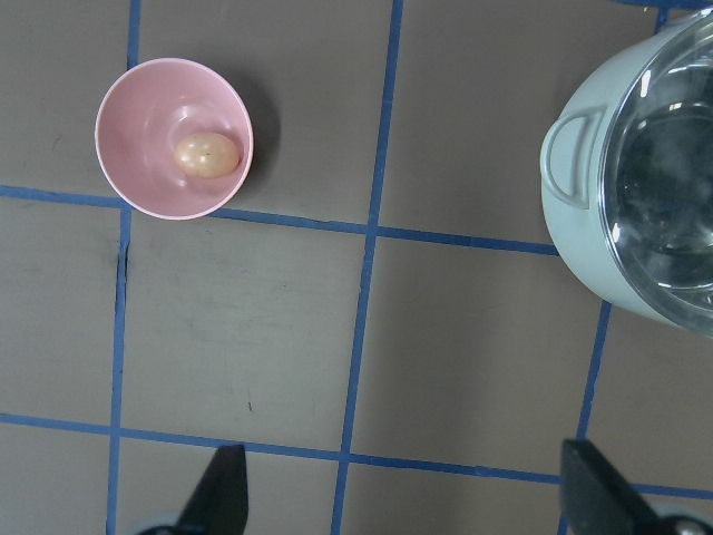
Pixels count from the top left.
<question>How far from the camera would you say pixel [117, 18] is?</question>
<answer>About 47.8 centimetres.</answer>
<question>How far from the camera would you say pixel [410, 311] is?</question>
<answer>About 51.5 centimetres.</answer>
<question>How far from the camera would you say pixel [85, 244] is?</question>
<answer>About 50.9 centimetres.</answer>
